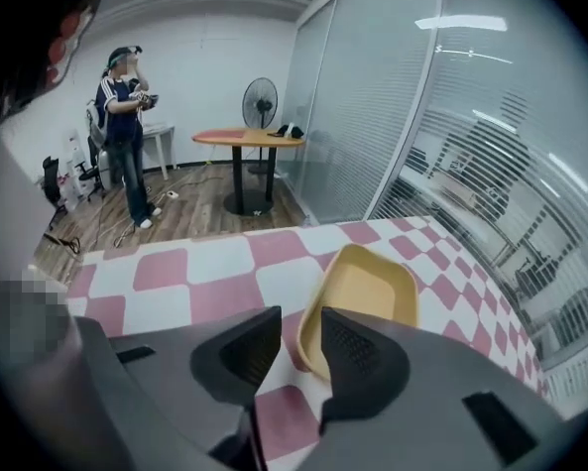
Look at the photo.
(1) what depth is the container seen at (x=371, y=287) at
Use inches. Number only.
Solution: 7
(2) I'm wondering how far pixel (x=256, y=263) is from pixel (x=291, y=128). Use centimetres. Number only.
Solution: 124
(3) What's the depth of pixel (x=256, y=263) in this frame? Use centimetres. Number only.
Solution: 20
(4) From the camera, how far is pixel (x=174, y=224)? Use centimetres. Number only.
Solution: 122
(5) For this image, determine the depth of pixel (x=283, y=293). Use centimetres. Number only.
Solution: 18
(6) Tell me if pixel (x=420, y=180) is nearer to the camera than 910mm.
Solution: Yes.
